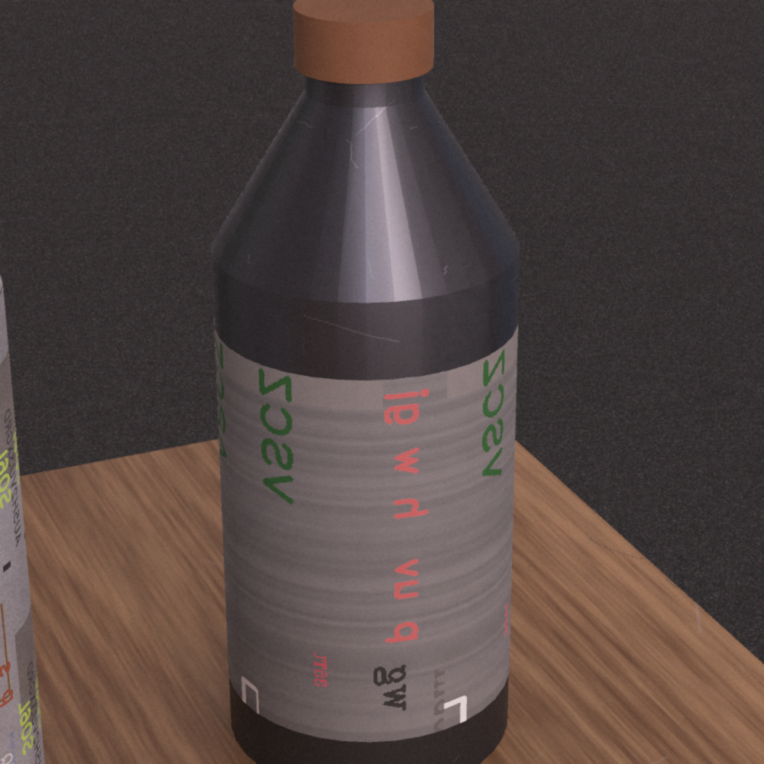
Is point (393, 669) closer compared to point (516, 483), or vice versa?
point (393, 669)

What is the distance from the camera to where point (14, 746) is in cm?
44.2

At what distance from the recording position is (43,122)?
10.543 feet

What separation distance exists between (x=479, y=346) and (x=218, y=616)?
0.478 ft

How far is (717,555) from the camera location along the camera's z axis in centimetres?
195.2

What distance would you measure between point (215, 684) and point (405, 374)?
12.6 cm

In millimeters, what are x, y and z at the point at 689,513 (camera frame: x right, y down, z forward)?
(305, 130, 2030)

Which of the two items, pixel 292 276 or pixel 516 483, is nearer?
pixel 292 276

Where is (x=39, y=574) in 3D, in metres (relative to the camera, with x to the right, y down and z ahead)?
(-0.096, 0.054, 0.572)

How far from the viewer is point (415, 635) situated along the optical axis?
18.17 inches

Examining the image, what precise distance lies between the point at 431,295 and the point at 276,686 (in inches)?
4.14

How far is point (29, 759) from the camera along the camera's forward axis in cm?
44.9

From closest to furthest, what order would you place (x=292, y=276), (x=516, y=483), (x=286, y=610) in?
(x=292, y=276) → (x=286, y=610) → (x=516, y=483)

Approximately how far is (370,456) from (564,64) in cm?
312.8

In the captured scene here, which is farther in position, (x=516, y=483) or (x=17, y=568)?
(x=516, y=483)

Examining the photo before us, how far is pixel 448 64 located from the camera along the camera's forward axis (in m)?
3.505

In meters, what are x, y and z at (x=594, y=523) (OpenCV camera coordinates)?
(0.062, 0.041, 0.598)

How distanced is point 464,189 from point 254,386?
0.204ft

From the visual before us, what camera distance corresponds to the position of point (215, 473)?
0.628 metres

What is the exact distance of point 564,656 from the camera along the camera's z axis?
0.532 m

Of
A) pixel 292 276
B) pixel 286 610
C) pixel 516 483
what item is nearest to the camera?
pixel 292 276

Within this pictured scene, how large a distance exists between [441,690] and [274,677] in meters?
0.039

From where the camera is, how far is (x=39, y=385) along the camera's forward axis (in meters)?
2.313
